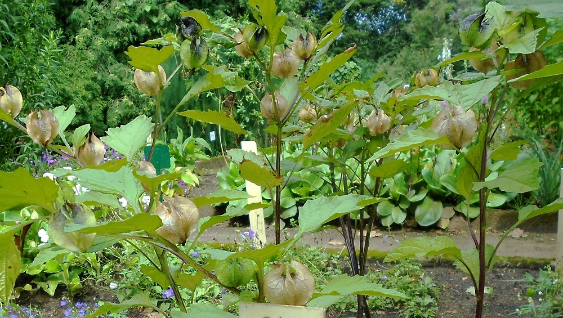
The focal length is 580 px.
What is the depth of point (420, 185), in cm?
188.8
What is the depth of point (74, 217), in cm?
41.2
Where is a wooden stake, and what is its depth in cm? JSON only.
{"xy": [255, 199], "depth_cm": 129.0}
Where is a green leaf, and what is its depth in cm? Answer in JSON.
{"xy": [456, 92], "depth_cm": 51.6}
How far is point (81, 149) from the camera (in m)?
0.551
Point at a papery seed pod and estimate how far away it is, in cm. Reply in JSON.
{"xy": [289, 285], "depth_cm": 43.0}
